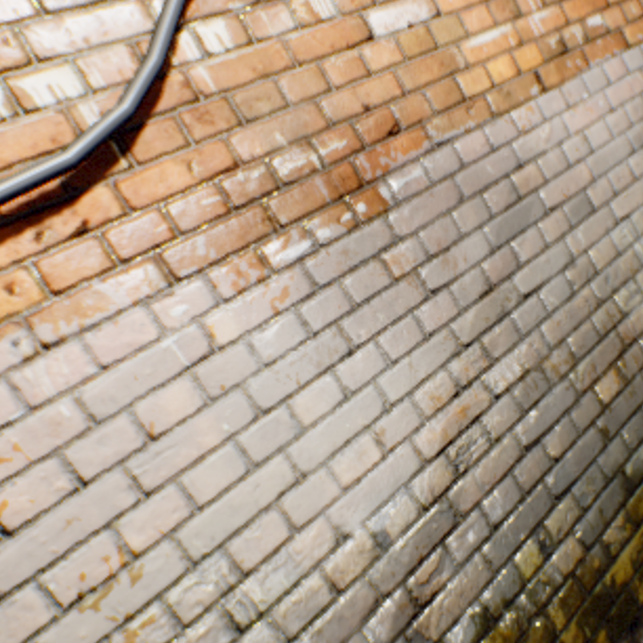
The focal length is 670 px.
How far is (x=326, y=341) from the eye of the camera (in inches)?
69.4

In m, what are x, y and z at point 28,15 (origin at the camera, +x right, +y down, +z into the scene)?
(-0.63, -0.67, 1.59)

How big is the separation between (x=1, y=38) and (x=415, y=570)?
1561 millimetres

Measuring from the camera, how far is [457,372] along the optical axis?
192 cm

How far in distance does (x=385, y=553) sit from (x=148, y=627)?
0.58 metres

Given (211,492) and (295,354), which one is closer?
(211,492)

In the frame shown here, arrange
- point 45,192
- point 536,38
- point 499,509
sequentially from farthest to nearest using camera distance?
point 536,38
point 499,509
point 45,192

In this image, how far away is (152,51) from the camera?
5.29 feet

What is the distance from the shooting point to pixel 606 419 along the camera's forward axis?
2.13 metres

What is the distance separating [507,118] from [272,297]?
3.65 ft

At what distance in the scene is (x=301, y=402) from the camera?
1.70 metres

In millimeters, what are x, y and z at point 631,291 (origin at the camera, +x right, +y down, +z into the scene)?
(1145, -111, 2330)

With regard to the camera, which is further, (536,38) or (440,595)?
(536,38)

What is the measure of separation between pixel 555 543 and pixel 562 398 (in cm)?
45

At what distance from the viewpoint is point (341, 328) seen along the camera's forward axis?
5.87 feet

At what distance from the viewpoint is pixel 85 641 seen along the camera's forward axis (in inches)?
55.0

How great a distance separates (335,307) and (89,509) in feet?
2.44

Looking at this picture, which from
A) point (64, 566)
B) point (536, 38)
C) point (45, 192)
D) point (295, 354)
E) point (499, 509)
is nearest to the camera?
point (64, 566)

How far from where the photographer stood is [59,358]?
1.49m

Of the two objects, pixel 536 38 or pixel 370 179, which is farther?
pixel 536 38

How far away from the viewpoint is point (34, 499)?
142 cm

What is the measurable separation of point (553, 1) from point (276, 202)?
4.99 feet

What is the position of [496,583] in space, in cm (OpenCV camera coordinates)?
(50, 73, 181)
